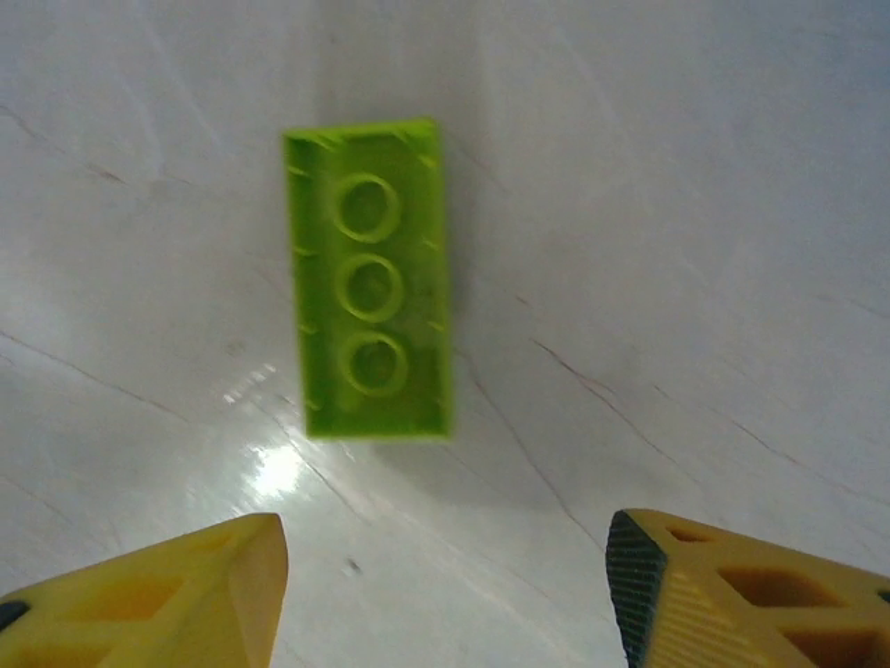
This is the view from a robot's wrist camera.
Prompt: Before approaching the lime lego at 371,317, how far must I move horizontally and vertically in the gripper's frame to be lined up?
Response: Move the gripper 1.5 cm to the left and 2.7 cm up.

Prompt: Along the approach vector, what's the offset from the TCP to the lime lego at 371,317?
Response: About 3.3 cm, forward only.

